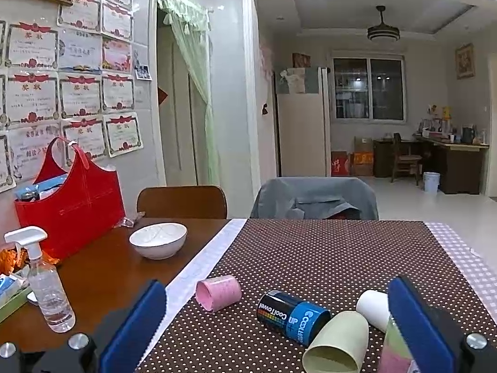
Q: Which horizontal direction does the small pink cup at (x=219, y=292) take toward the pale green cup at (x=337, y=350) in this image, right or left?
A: right
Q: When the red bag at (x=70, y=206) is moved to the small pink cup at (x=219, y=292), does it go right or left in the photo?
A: right
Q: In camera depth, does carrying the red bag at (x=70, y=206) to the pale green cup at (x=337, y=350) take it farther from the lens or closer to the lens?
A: closer
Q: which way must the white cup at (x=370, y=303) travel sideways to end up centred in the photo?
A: left
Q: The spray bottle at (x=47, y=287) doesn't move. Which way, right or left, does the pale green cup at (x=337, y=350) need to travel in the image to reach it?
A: left
